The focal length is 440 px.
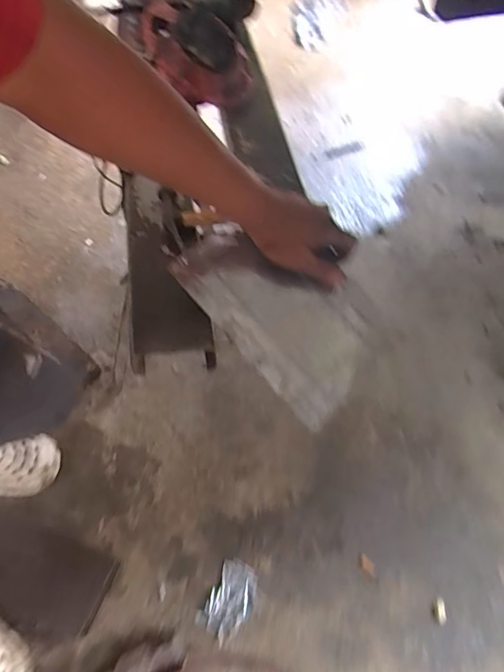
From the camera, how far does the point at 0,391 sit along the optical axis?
1.721ft

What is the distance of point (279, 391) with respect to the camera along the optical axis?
0.501 metres

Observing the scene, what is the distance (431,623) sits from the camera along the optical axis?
2.657ft

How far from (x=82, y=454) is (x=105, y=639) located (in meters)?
0.345

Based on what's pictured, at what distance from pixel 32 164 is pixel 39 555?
1132 millimetres

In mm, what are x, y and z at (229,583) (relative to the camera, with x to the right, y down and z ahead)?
(-42, 461, 825)

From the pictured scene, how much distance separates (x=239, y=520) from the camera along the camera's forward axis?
2.921ft

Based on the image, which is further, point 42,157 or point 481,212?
point 481,212

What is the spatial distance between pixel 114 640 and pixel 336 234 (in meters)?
0.779

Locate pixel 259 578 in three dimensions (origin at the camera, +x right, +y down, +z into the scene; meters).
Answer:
(0.014, 0.463, 0.848)

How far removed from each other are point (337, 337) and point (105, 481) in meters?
0.638

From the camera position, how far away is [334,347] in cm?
52.6

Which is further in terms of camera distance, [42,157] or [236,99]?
[42,157]

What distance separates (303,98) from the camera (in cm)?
175.5

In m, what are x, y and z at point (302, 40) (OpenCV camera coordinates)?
(0.229, -1.347, 2.019)

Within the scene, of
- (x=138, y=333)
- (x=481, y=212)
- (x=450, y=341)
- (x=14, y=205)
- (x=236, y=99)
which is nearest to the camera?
(x=138, y=333)

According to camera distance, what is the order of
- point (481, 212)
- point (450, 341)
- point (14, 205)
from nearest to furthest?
point (450, 341) < point (14, 205) < point (481, 212)

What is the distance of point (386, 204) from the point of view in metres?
1.484

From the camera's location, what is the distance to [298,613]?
2.693 feet

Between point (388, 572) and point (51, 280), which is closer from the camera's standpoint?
point (388, 572)

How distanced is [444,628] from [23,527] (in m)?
0.801

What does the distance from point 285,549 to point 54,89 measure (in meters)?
0.819

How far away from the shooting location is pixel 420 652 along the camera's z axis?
0.790 m
